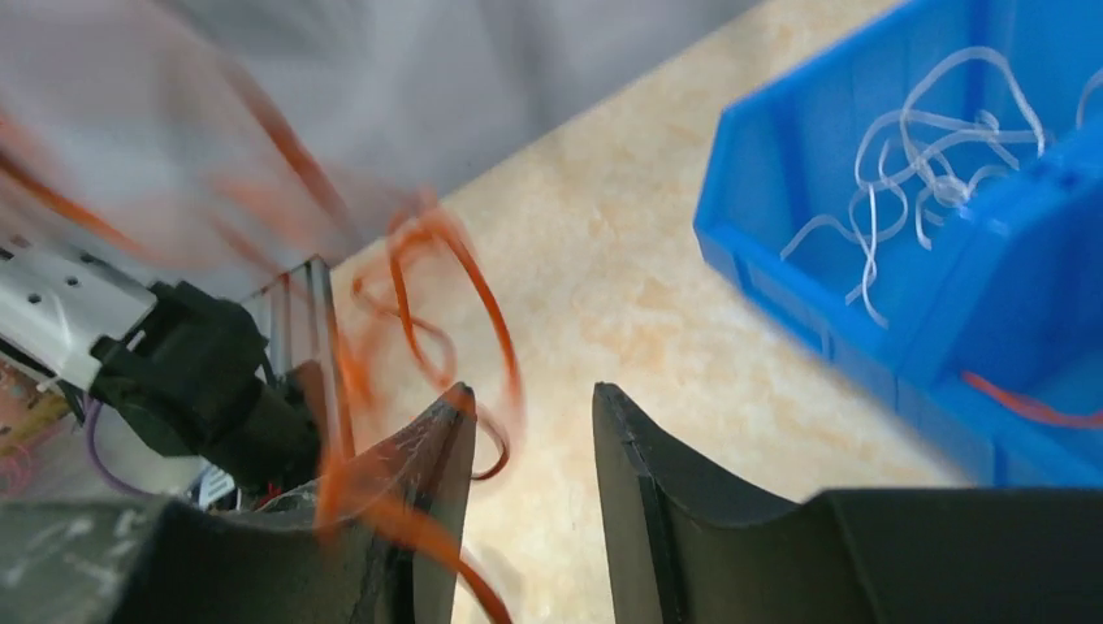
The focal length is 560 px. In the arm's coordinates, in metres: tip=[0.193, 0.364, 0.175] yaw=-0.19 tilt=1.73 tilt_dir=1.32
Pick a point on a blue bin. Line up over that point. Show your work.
Blue bin: at (990, 302)
Going straight down, the gripper lands: below the image
Error right in the image ~ 0.145 m
Error up in the image ~ 0.055 m
Image right, in the arm's axes = (cos(yaw), sin(yaw)) = (cos(-0.19), sin(-0.19)) = (0.982, -0.189)
Image up, in the arm's axes = (-sin(yaw), cos(yaw)) = (0.189, 0.982)
Move = error right * image right + error up * image up = 0.145 * (0.982, -0.189) + 0.055 * (0.189, 0.982) = (0.153, 0.027) m
Target = tip + move = (0.193, 0.364) + (0.153, 0.027) = (0.346, 0.391) m
Distance to move = sqrt(0.153**2 + 0.027**2) = 0.155 m
Lined up before the move (within 0.02 m)? 0.155 >= 0.02, so no
